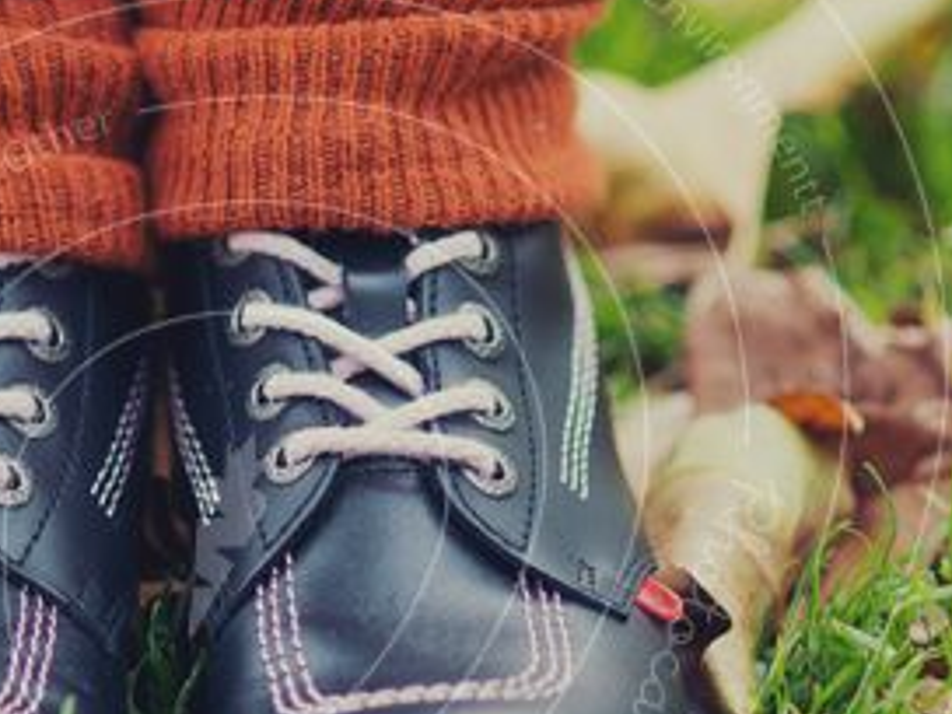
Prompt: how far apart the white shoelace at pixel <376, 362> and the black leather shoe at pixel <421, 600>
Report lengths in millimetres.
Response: Just about 55mm.

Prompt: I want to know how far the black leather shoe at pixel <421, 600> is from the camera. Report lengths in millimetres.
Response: Roughly 636mm from the viewpoint.

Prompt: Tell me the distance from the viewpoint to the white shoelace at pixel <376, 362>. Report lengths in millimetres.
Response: Its depth is about 662mm.

